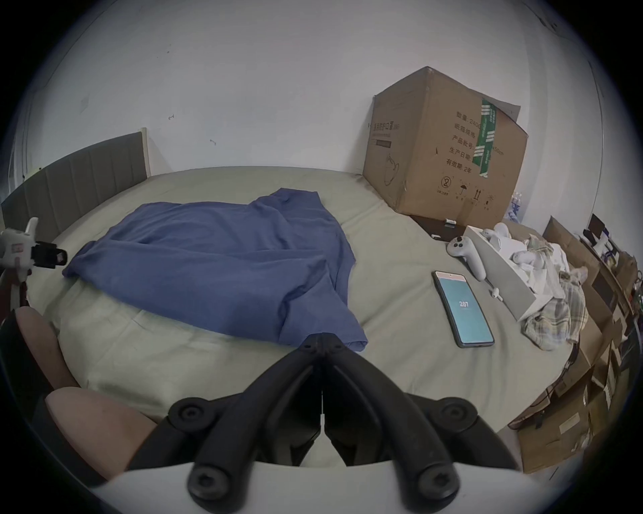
How far into the scene is the large cardboard box at pixel (x=442, y=148), counting from the camera, in inches?
=> 17.5
is there a phone here
Return a boolean.
=> True
Which lies at the greater depth: point (x=180, y=314) or point (x=389, y=146)?
=> point (x=389, y=146)
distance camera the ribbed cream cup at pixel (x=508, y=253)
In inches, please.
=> Not in the image.
